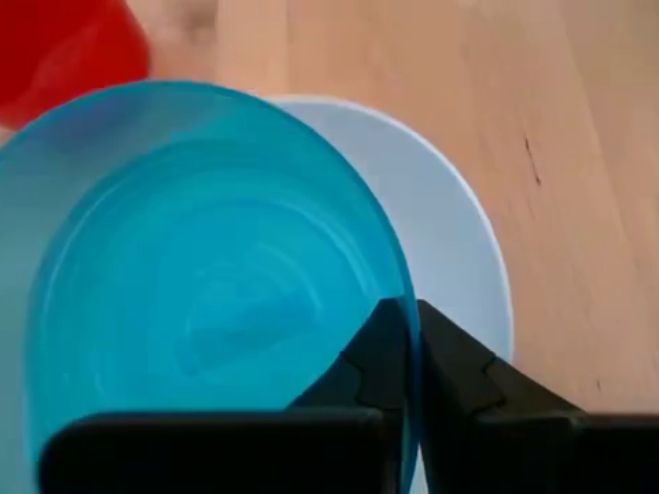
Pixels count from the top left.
Input: From the camera, how far is the spot at <293, 203> (metres)?
Output: Roughly 0.132 meters from the viewpoint.
Input: Estimate the camera's range to the spot at <356, 24>. Answer in metres.
Output: Roughly 0.243 meters.
Input: Estimate the camera's range to the spot at <600, 254>. Answer in metres.
Output: It's about 0.160 meters away.
